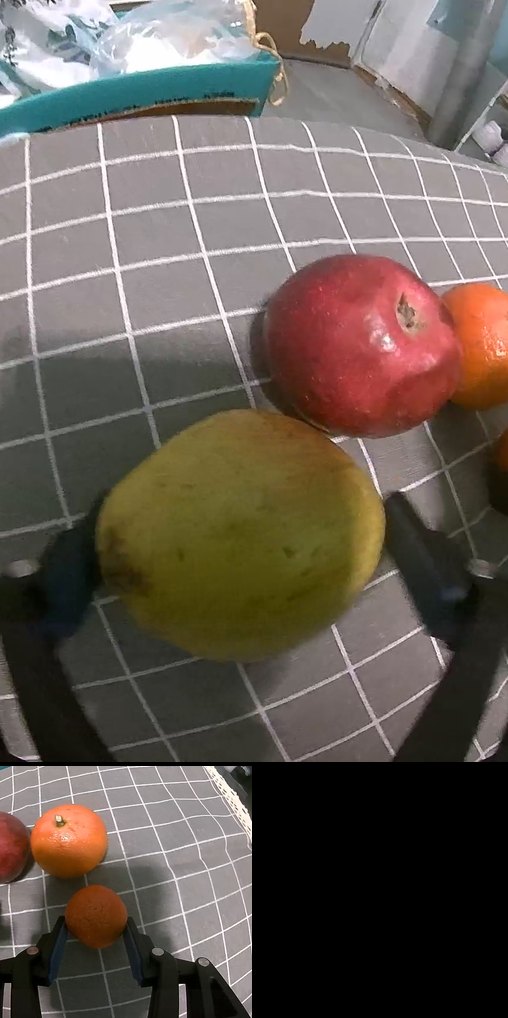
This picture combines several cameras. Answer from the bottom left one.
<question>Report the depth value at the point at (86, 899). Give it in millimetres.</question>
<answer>Maybe 99 millimetres.</answer>
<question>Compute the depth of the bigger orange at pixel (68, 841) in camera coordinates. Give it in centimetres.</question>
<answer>9.8 centimetres from the camera.</answer>
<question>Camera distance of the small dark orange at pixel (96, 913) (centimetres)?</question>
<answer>It's roughly 9.5 centimetres from the lens.</answer>
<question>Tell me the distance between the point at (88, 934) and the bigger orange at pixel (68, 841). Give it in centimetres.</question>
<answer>~6.3 centimetres</answer>
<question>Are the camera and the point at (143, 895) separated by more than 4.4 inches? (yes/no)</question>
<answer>yes</answer>
